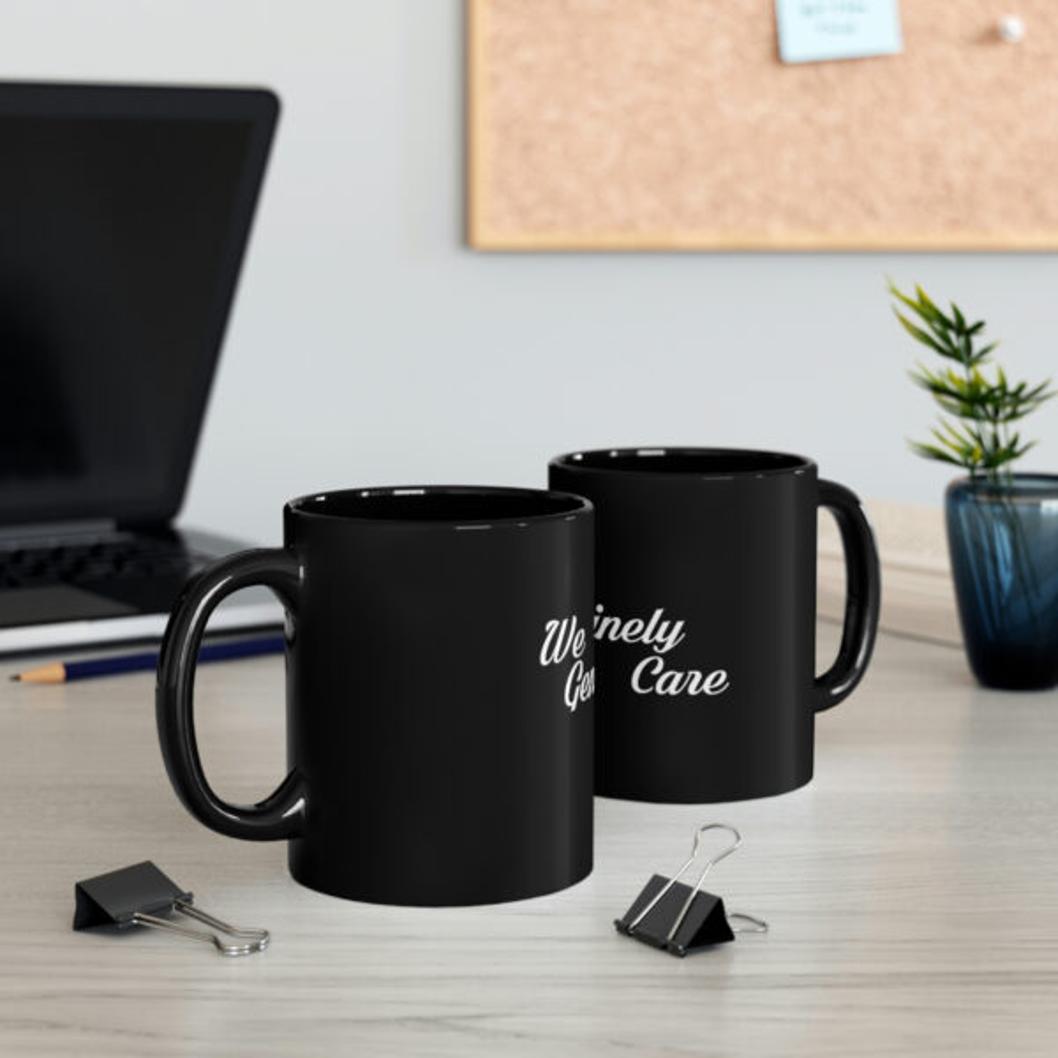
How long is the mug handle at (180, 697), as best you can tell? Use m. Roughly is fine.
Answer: 0.07 m
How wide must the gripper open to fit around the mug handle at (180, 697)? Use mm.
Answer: 40 mm
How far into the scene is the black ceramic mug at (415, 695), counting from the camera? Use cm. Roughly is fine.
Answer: 64 cm
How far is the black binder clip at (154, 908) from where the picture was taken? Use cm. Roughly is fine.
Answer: 64 cm
